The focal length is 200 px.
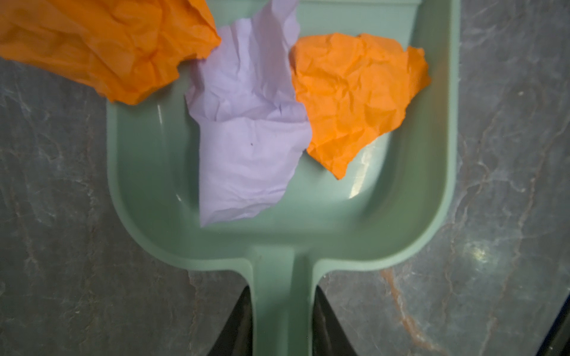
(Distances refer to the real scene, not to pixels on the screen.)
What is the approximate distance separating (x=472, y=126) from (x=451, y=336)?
122 mm

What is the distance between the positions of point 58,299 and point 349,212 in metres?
0.179

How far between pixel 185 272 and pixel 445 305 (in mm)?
160

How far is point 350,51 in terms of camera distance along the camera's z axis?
85 millimetres

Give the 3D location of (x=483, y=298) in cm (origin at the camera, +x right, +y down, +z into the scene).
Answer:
(12.4, 6.8, 12.3)

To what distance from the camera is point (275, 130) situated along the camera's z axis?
3.30 inches

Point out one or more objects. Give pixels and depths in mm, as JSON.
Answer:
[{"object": "mint-green dustpan", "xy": [338, 216], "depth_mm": 110}]

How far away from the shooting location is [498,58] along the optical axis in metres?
0.100

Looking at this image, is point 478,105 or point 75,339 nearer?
point 478,105

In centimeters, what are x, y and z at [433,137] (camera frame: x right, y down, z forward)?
(6.7, -1.8, 8.8)

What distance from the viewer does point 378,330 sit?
12.5 centimetres

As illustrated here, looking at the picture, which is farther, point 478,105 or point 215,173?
point 478,105

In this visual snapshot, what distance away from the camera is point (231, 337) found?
6.4 centimetres

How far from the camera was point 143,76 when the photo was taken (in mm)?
77

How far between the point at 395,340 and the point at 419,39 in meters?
0.162

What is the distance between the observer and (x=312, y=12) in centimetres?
9.8

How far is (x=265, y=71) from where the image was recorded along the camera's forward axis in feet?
0.289

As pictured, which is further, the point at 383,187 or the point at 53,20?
the point at 383,187
